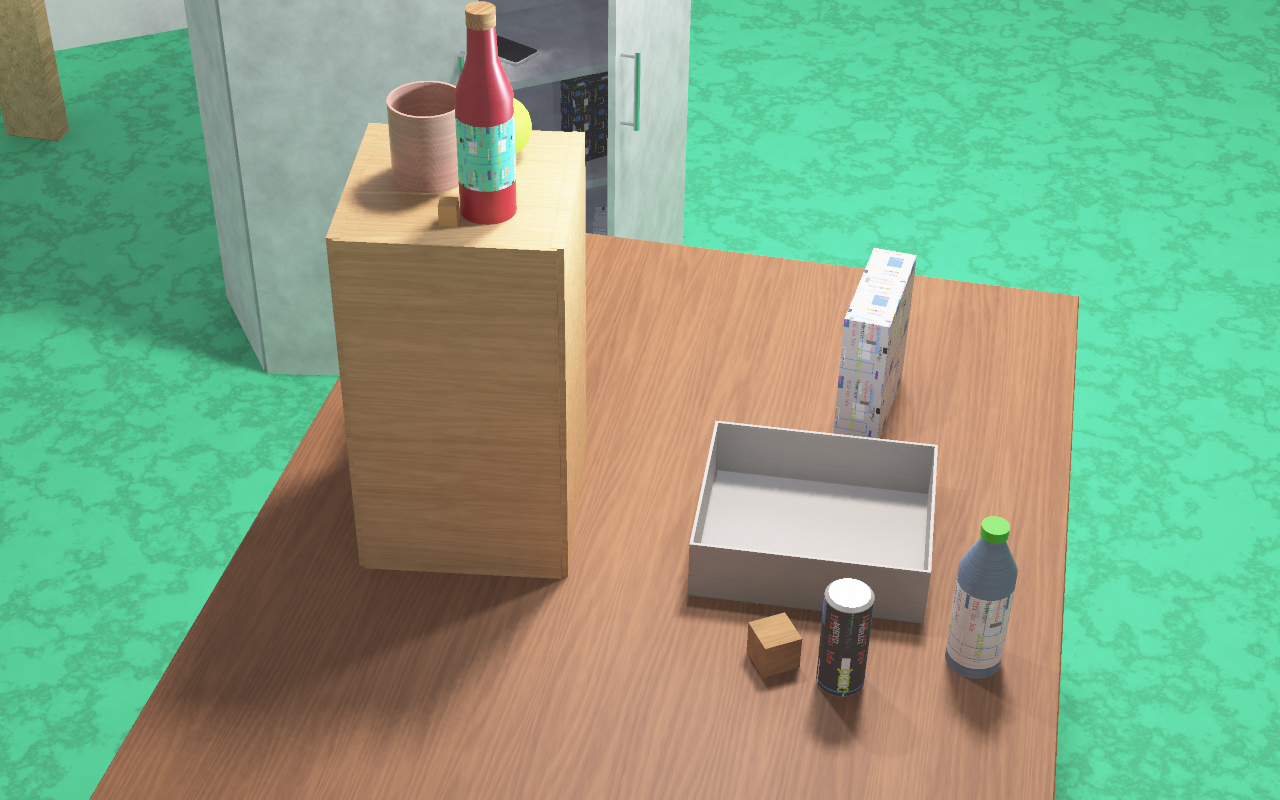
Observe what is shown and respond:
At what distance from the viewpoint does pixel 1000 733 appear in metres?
1.980

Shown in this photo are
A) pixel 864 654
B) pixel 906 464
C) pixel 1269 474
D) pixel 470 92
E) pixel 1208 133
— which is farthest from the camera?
pixel 1208 133

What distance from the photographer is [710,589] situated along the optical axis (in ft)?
7.005

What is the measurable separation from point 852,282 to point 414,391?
0.883 metres

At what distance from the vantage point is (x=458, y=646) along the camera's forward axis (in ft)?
6.802

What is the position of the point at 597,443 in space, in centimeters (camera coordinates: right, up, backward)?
(-5.5, -5.6, -237.0)

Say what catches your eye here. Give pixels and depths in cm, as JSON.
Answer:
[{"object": "bottle", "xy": [484, 124], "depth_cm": 185.9}, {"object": "bin", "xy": [814, 518], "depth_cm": 225.4}]

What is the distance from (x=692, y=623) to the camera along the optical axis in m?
2.108

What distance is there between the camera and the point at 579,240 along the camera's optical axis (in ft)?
6.850

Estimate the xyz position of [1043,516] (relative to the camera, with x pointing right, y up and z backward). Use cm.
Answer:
(49.6, -14.3, -226.7)

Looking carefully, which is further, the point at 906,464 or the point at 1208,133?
the point at 1208,133

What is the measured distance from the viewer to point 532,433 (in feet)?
6.682

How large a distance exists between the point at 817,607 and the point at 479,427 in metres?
0.444

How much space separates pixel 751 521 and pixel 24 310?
2129mm

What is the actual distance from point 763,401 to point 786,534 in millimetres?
271

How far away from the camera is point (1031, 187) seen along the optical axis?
426.8 cm

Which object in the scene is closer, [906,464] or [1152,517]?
[906,464]

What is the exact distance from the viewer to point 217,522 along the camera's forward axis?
3.286 metres
